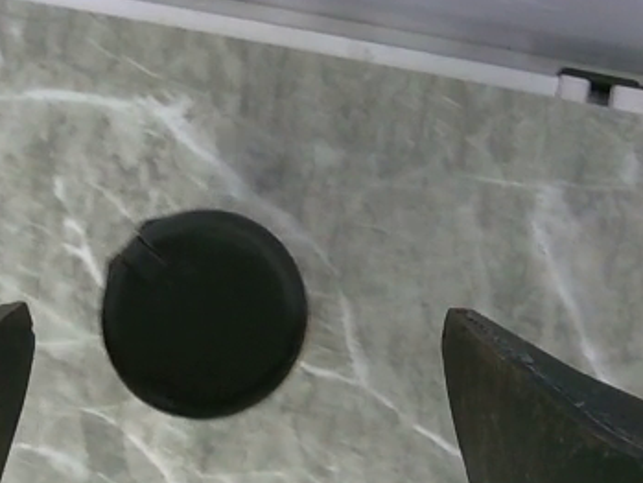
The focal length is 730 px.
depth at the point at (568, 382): 0.10 m
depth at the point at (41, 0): 0.26 m
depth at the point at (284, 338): 0.13 m
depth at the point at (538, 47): 0.27 m
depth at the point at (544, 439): 0.10 m
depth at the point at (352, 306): 0.24 m
